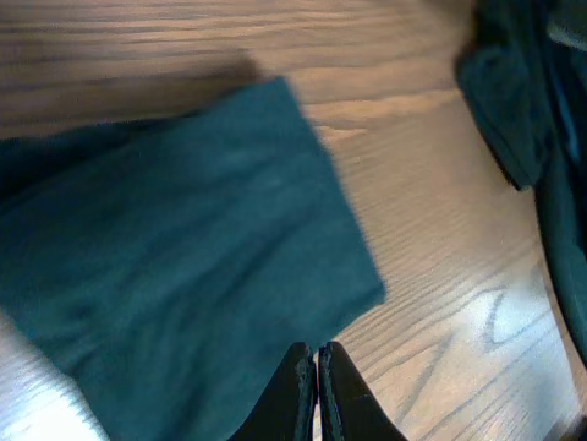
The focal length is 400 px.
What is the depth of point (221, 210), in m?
0.20
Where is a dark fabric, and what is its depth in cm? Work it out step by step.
Position in the image: (171, 261)
Edge pixels: (8, 313), (360, 234)
Size in pixels = sqrt((360 - 8)**2 + (313 - 234)**2) = 361 px
True size ~ 17.4 cm
Distance from the camera = focal length * true size / size in pixels = 400 * 17.4 / 361 = 19.3 cm
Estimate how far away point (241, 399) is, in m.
0.20
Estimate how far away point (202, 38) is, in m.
0.23
